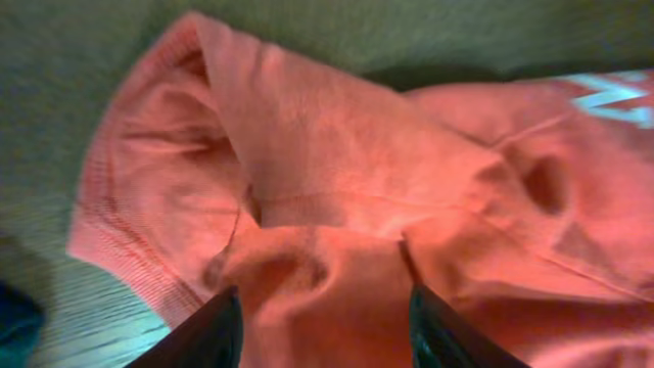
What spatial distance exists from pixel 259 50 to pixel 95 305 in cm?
13.7

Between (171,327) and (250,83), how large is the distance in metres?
0.120

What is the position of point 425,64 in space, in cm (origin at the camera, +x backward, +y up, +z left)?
(-13.0, 4.7, -3.8)

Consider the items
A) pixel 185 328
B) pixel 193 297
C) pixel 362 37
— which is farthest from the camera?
pixel 193 297

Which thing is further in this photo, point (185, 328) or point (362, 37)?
point (362, 37)

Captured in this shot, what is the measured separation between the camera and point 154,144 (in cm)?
12.5

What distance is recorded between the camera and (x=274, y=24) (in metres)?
0.124

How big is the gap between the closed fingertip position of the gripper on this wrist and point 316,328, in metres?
0.049

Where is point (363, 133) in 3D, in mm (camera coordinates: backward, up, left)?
(-105, 16, -11)

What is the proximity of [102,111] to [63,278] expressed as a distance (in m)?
0.078

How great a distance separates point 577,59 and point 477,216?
76 mm

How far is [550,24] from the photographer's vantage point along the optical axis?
0.421 ft

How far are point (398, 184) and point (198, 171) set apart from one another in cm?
7.8

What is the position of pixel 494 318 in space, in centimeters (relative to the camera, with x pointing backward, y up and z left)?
(-14.0, -5.7, -7.0)

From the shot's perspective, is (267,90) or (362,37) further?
(362,37)

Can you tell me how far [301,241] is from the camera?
14.0 centimetres

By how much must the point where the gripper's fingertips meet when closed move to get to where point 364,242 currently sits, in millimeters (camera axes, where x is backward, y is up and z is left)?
(-45, 9, -16)

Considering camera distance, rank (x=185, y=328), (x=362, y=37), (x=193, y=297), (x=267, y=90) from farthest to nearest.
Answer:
(x=193, y=297) > (x=362, y=37) > (x=267, y=90) > (x=185, y=328)

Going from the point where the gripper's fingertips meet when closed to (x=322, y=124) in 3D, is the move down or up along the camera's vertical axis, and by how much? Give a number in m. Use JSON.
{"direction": "up", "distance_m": 0.053}

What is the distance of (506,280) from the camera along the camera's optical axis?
0.137m

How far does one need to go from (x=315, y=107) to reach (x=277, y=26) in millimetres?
44

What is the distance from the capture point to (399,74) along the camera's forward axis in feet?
0.429

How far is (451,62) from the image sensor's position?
130mm

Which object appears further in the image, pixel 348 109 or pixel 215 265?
pixel 215 265

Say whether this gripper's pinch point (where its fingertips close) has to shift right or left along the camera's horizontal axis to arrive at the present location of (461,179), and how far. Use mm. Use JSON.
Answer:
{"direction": "right", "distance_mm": 49}

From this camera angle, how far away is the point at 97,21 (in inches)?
4.76

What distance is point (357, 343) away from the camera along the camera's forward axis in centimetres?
13.6
